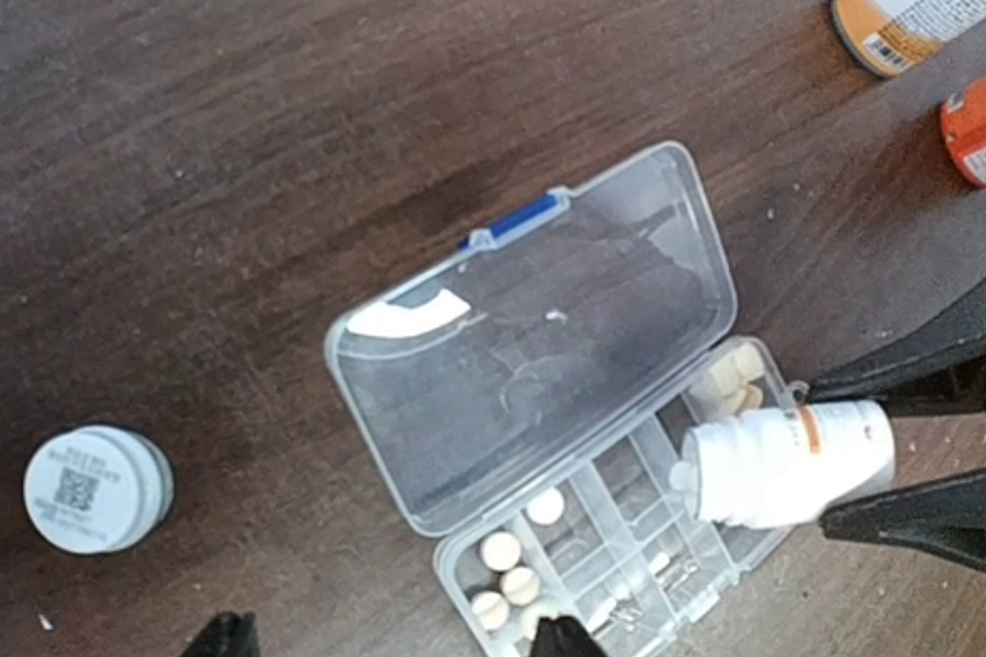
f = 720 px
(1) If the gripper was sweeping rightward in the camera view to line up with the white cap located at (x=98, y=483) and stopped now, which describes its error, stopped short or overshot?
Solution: overshot
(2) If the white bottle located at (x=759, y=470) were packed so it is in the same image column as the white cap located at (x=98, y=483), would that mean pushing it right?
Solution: no
